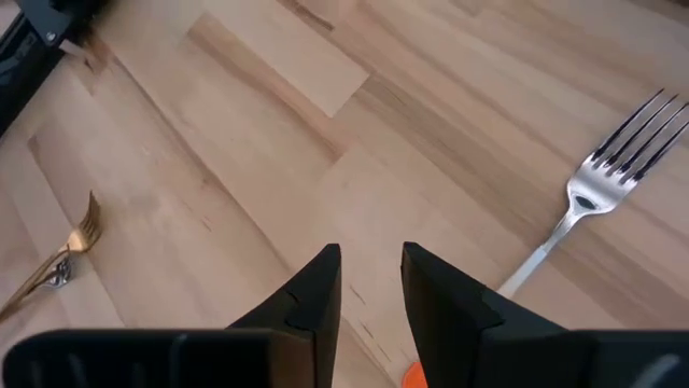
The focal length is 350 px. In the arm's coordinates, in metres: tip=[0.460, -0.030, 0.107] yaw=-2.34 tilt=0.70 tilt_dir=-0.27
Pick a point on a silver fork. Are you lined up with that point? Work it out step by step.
Silver fork: pixel (606, 178)
Going straight down, the gripper lands at: (427, 267)
Offset right in the picture ~ 0.096 m
Offset up in the picture ~ 0.046 m
Picture right, in the arm's axes = (cos(yaw), sin(yaw)) = (cos(-2.34), sin(-2.34)) = (-0.696, -0.718)
Picture up, in the arm's axes = (-sin(yaw), cos(yaw)) = (0.718, -0.696)
Move = offset right * picture right + offset up * picture up = 0.096 * (-0.696, -0.718) + 0.046 * (0.718, -0.696) = (-0.034, -0.101) m
Goal = tip + move = (0.460, -0.030) + (-0.034, -0.101) = (0.426, -0.131) m
Distance to move = sqrt((-0.034)**2 + (-0.101)**2) = 0.107 m
Lined up (within 0.02 m)? 0.107 >= 0.02, so no
